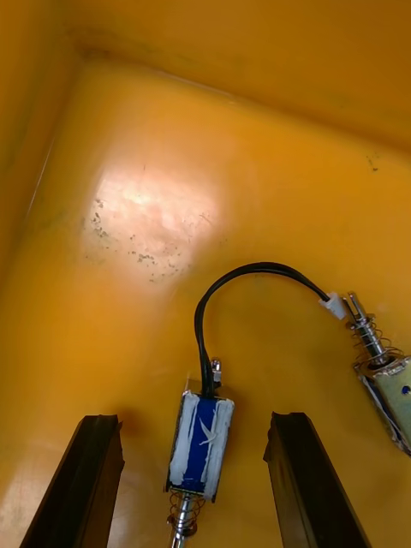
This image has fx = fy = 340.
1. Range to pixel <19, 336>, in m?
0.114 meters.
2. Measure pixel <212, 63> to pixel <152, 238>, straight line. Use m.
0.058 meters.
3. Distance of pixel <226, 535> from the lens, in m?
0.110 meters.
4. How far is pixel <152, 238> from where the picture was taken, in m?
0.115 meters.
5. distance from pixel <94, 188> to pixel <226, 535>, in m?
0.125 meters.
